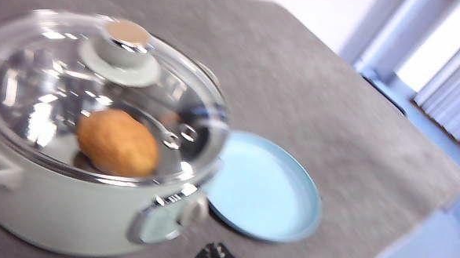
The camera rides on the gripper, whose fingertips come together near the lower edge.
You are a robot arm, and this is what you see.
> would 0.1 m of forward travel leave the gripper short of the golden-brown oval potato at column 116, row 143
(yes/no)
yes
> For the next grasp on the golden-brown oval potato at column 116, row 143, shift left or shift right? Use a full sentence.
With respect to the fingers, the golden-brown oval potato at column 116, row 143 is located on the left.
